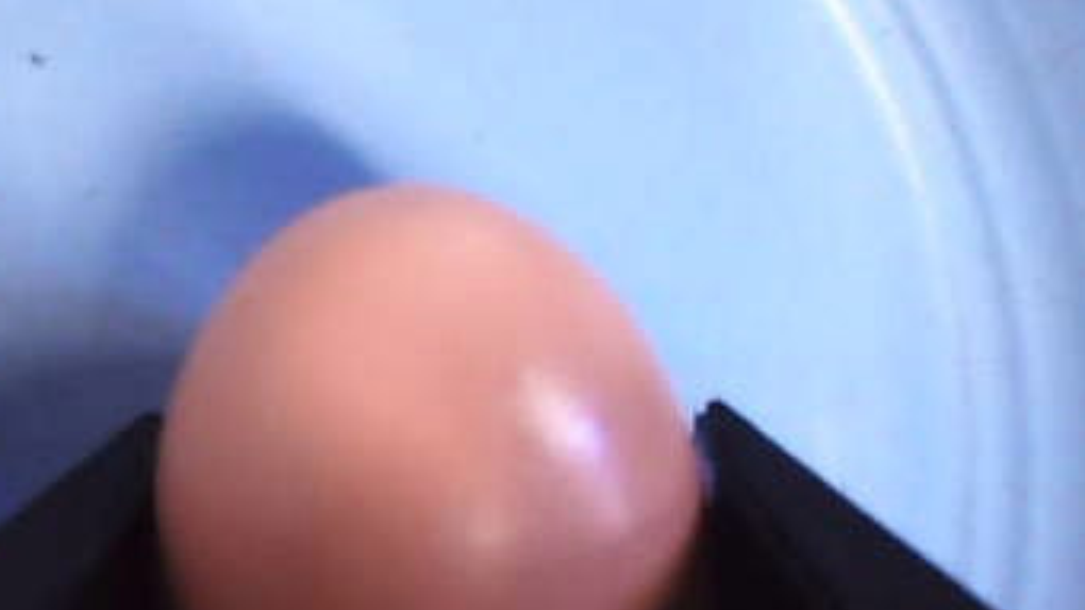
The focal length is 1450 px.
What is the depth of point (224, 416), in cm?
10.2
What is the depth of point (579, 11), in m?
0.164
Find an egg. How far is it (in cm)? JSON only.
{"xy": [432, 464], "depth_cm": 9.4}
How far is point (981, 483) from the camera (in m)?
0.172
